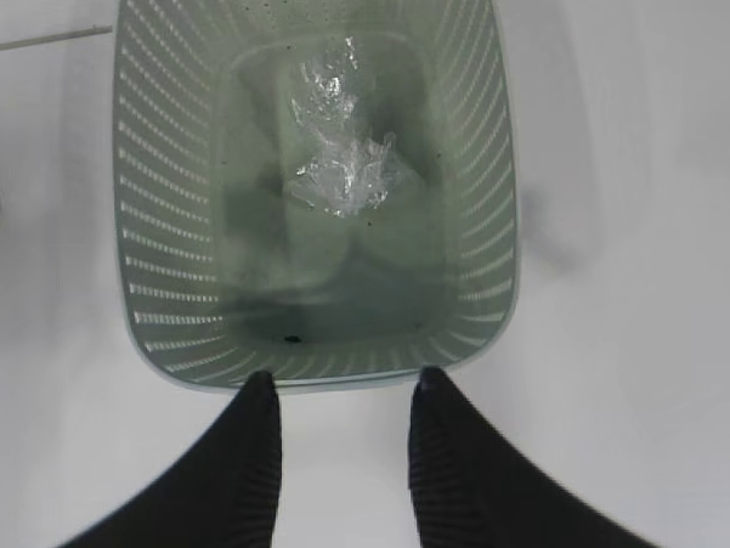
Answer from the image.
### Is the plastic sheet at (343,157) within a radius of 10 cm around the gripper fingertips? Yes or no?
No

